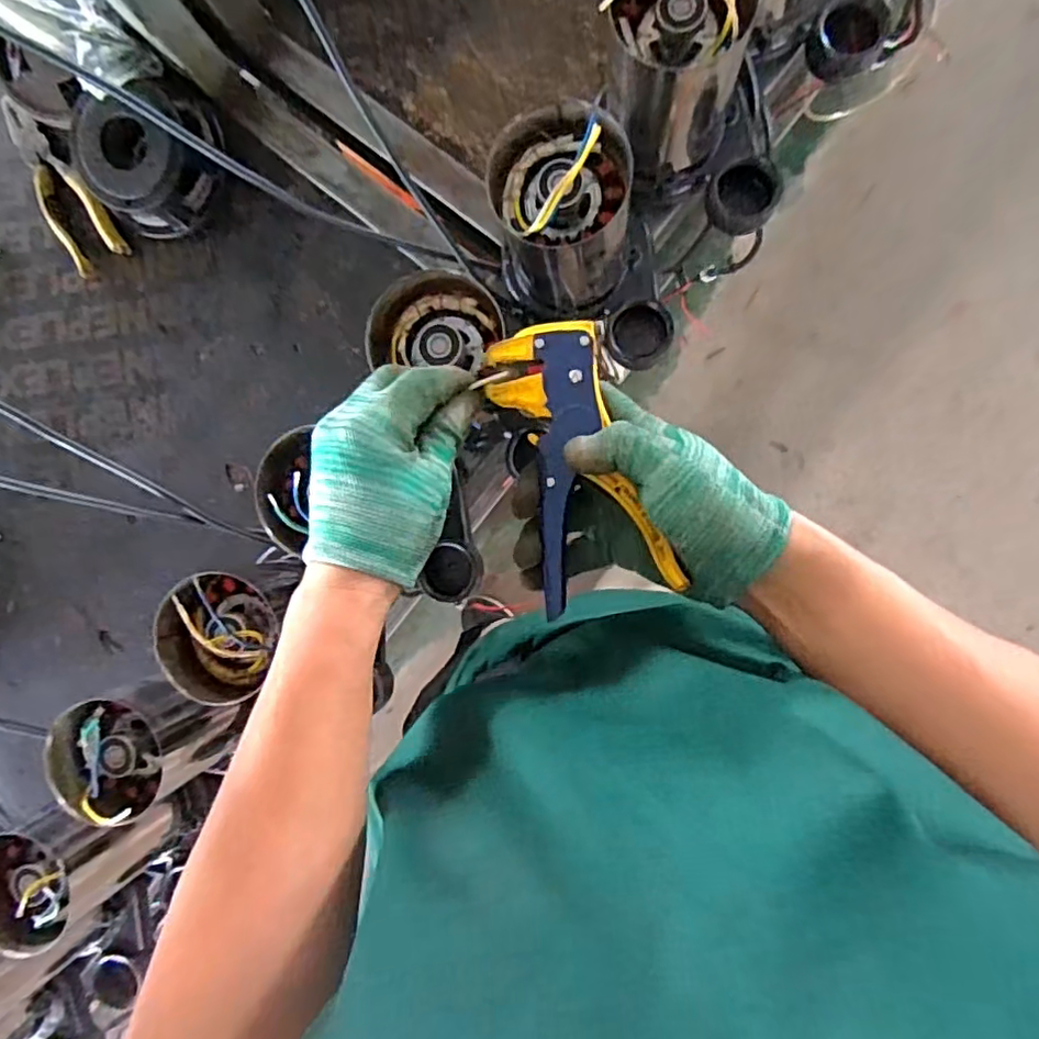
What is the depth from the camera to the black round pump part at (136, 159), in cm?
60.8
